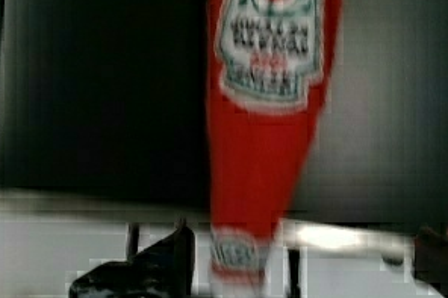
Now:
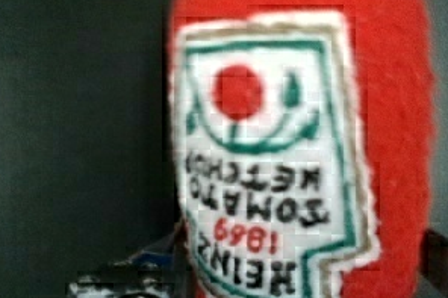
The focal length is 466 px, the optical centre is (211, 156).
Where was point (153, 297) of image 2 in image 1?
on the gripper
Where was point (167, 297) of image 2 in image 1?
on the gripper
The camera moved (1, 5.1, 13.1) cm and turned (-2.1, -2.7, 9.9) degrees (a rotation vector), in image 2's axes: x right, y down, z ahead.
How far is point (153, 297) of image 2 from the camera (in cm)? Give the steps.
Match in image 1: it moves with the camera, so can't triangulate
Depth ≈ 10.5 cm
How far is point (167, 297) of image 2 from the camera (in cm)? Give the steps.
Match in image 1: it moves with the camera, so can't triangulate
Depth ≈ 10.7 cm
